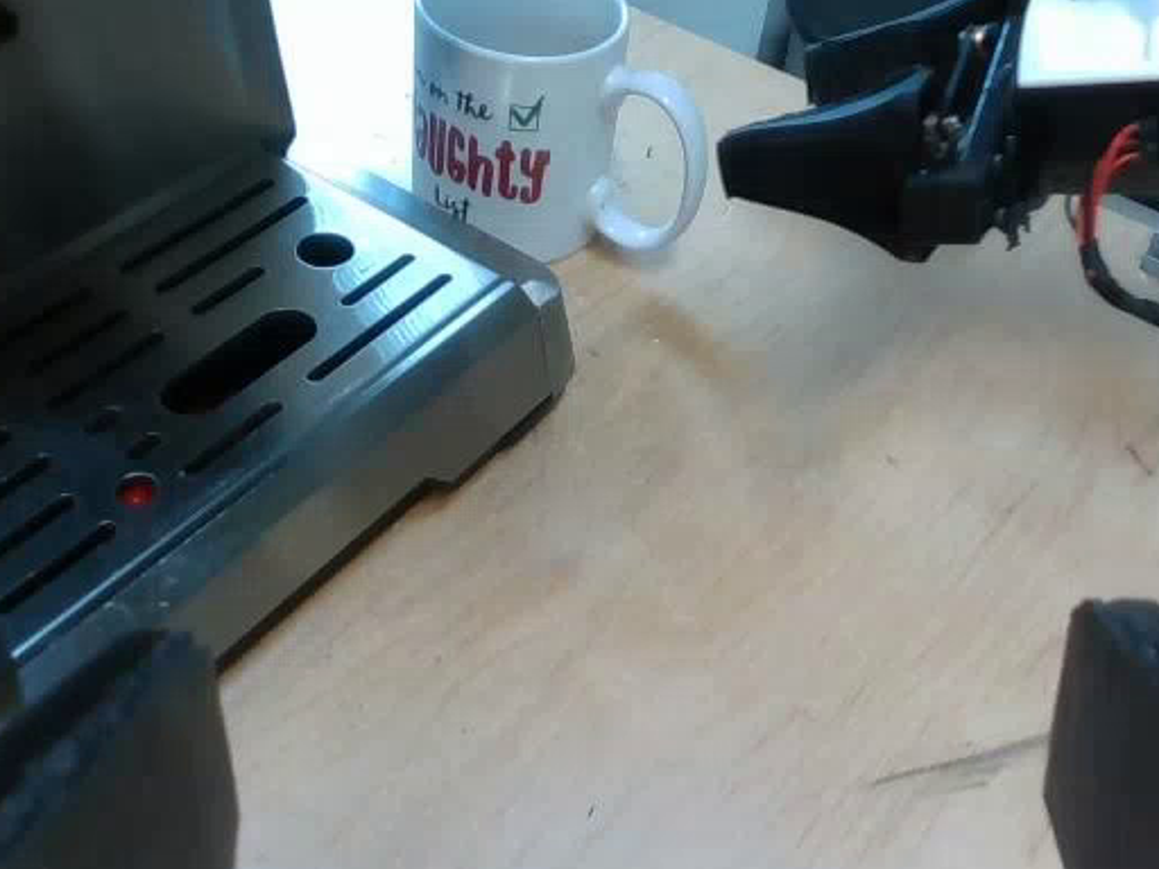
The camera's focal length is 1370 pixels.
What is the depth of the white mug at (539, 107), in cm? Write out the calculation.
Actual size ~ 10.6 cm
Endpoints: (415, 107), (696, 107)
Size in pixels = 696 - 415 = 281 px
Distance from the camera = focal length * actual size / size in pixels = 1370 * 10.6 / 281 = 51.7 cm
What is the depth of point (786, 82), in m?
0.679
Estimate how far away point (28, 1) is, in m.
0.381
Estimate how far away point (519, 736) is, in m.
0.395
